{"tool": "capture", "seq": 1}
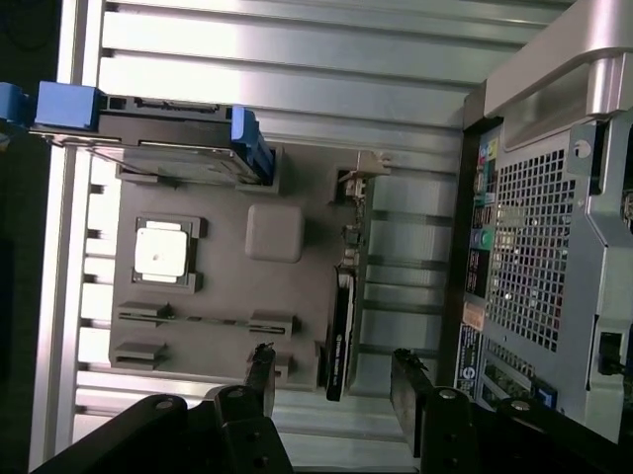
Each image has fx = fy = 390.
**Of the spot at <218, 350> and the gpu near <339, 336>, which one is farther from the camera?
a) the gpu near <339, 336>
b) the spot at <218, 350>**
b)

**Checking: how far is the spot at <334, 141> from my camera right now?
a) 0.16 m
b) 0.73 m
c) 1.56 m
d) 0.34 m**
d)

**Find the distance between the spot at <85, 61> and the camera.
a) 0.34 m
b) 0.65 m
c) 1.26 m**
a)

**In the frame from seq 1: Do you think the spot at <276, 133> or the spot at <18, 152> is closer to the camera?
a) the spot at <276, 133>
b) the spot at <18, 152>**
a)

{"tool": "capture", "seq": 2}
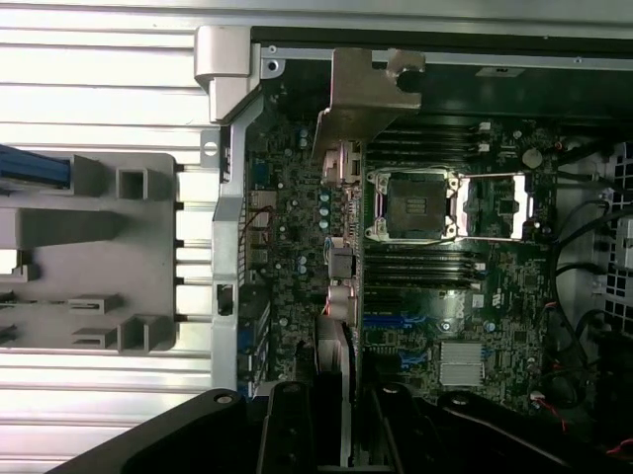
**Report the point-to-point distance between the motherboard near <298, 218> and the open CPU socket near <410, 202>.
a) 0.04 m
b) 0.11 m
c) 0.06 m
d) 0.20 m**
b)

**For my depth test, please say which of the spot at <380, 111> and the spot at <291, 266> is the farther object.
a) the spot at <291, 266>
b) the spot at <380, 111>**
a)

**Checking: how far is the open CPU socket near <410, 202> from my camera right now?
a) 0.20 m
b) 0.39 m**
b)

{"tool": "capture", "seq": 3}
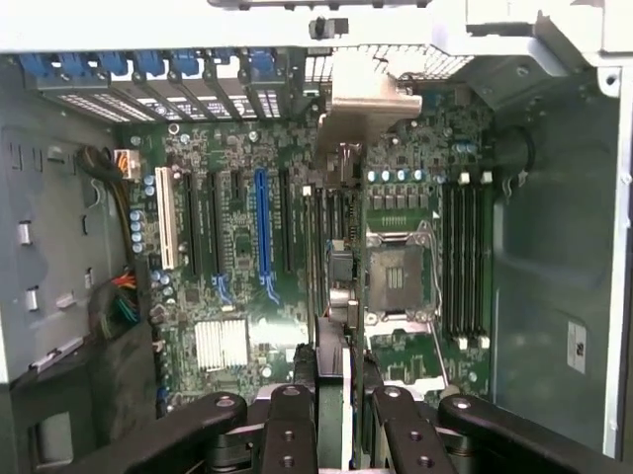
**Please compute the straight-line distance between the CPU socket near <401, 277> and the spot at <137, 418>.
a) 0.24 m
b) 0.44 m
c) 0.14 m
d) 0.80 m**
a)

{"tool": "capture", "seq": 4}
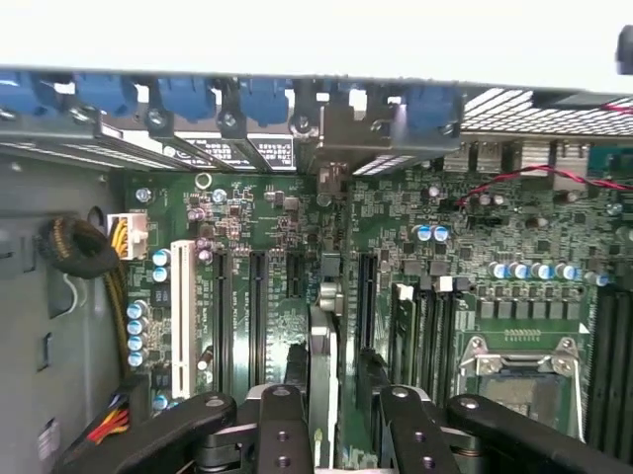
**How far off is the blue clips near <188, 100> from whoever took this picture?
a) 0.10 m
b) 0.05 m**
a)

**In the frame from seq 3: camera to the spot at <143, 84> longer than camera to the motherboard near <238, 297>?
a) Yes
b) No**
b)

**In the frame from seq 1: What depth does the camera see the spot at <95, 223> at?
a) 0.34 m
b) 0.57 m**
a)

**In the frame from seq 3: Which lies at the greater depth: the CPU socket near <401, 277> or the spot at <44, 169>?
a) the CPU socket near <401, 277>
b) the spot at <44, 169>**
a)

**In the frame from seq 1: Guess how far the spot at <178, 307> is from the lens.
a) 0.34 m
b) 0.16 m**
a)

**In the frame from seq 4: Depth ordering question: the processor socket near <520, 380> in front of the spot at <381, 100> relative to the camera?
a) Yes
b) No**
b)

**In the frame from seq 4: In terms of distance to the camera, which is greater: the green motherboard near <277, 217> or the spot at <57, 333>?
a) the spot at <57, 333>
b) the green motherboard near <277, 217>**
b)

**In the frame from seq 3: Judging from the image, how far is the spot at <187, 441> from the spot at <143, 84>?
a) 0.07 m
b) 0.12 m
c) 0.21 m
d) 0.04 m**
c)

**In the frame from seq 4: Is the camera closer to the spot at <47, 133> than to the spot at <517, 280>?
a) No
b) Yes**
b)

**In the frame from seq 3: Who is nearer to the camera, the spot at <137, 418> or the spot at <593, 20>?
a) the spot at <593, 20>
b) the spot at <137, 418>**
a)

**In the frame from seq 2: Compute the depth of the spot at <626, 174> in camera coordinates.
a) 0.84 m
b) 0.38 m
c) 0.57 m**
b)

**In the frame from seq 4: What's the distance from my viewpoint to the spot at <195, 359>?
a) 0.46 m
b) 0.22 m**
b)

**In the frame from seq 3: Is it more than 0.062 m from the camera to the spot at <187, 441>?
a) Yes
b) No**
a)

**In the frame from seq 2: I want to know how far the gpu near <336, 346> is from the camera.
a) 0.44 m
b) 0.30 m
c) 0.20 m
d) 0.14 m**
d)

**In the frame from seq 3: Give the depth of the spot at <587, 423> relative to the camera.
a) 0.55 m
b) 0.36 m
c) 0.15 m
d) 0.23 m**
d)

